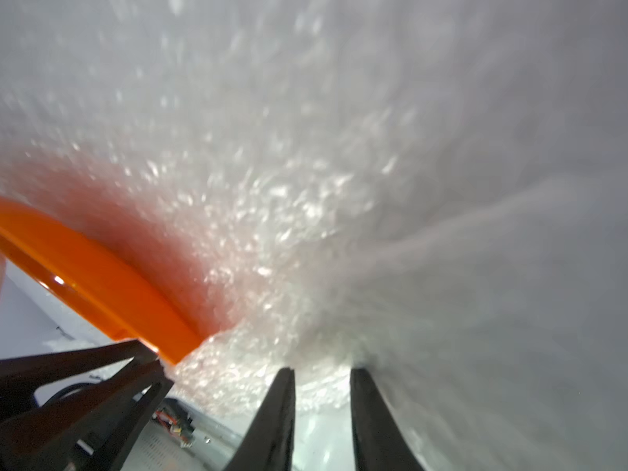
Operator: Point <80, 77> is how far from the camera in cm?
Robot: 7.7
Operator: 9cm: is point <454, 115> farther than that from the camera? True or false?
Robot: False
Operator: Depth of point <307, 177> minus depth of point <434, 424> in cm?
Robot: -3.3
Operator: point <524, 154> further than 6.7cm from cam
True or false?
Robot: False
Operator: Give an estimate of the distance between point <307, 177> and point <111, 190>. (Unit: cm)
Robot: 9.0
